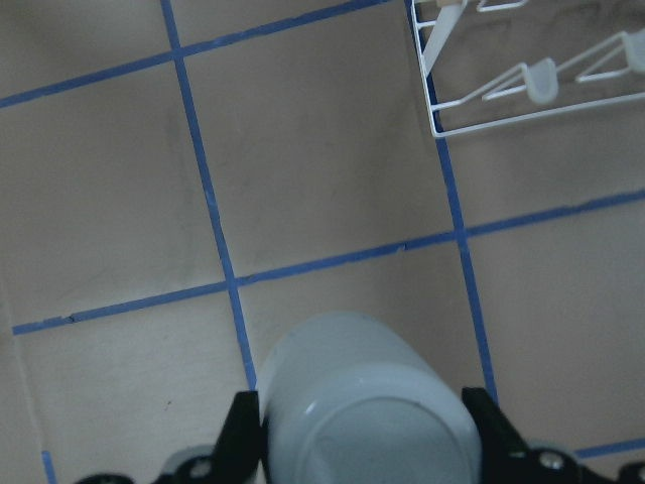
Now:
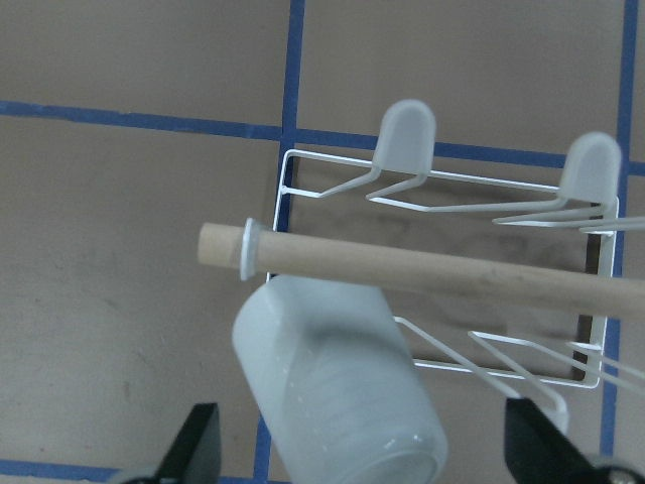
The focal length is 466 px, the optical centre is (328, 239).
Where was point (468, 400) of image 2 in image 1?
[589, 132]
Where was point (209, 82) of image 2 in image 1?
out of view
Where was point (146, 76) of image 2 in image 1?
out of view
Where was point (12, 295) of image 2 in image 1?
[266, 159]
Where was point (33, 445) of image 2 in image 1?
[309, 248]
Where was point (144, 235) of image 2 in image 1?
[335, 93]
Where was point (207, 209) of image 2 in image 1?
[370, 61]
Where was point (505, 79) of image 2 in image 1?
out of view
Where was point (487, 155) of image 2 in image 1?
out of view
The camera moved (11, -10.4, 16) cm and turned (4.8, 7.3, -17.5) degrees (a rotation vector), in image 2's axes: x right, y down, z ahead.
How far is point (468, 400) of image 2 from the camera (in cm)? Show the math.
Match in image 1: (589, 132)
Lens distortion: small
Without the rotation = (589, 132) rotated by (-4.8, -7.3, 17.5) degrees = (527, 246)
Shift in y = 246 - 400 = -154 px
Pixels from centre = 246 - 239 = 7 px
Depth = (focal length * move down - pixels from centre * move ahead) / shift = (466 * (-10.4) - 7 * 16) / (-154) = (-4846.4 - 112) / (-154) = -4958.4 / (-154) = 32.2 cm
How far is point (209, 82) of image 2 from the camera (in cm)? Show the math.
Match in image 1: out of view, so can't triangulate
Estimated depth ≈ 31.8 cm
